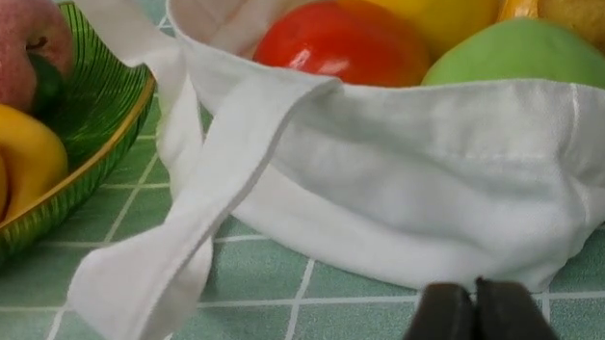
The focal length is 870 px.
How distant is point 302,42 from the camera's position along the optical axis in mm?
328

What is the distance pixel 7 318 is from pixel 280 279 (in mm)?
103

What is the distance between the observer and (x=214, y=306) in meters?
0.339

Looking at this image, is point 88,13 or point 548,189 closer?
point 548,189

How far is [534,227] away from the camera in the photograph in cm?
27.9

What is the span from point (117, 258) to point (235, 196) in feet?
0.115

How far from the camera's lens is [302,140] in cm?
27.8

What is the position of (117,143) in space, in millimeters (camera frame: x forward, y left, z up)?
(391, 78, 12)

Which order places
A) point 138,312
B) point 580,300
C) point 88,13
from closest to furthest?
point 138,312 < point 580,300 < point 88,13

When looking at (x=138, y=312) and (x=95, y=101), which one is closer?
(x=138, y=312)

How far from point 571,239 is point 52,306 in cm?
19.9

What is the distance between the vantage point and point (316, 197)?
318mm

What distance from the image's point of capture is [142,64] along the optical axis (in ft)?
1.361

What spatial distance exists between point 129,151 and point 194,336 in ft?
0.423

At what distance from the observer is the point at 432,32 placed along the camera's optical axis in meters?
0.360

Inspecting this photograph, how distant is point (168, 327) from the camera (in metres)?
0.278

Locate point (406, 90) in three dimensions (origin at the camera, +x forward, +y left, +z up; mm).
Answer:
(249, -29, 23)

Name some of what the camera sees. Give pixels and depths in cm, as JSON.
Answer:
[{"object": "bag", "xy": [428, 183], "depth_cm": 28.2}]
